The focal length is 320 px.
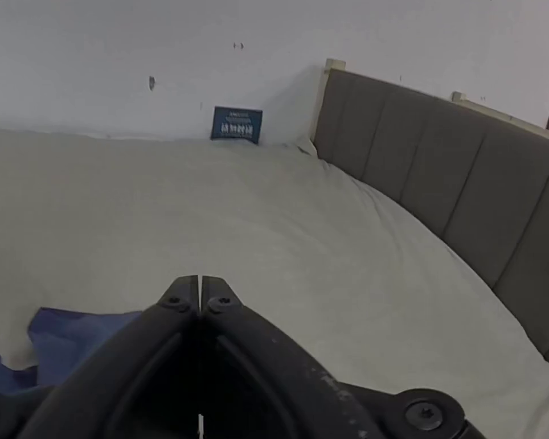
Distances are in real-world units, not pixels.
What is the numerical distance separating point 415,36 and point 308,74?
1.877 ft

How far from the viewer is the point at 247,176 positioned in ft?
2.696

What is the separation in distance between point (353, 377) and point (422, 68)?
1.374 meters

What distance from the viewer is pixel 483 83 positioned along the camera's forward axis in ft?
4.915

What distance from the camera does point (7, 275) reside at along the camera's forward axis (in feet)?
1.130

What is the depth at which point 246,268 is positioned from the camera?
1.678ft

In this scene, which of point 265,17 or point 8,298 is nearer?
point 8,298

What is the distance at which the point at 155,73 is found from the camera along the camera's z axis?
0.899 m

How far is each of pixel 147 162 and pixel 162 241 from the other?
0.336 metres

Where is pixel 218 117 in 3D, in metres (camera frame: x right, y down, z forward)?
(-0.187, -0.348, 1.060)

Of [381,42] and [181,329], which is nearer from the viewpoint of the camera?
[181,329]

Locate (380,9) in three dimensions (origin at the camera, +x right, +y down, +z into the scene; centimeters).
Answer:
(46.7, -78.9, 107.0)

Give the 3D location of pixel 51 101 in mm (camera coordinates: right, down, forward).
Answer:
(-706, -350, 807)

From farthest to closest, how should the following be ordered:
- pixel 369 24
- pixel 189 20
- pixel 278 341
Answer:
pixel 369 24, pixel 189 20, pixel 278 341

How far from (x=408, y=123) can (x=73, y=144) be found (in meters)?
0.878

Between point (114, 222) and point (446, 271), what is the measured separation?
1.974 feet

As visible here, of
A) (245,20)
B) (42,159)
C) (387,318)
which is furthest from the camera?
(245,20)

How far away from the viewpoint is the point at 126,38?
803 mm

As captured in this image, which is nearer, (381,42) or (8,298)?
(8,298)

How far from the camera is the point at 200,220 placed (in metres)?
0.599

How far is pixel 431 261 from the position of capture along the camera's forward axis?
1.901 feet

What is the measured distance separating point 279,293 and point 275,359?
0.415 meters

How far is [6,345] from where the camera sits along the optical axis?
26.8 cm
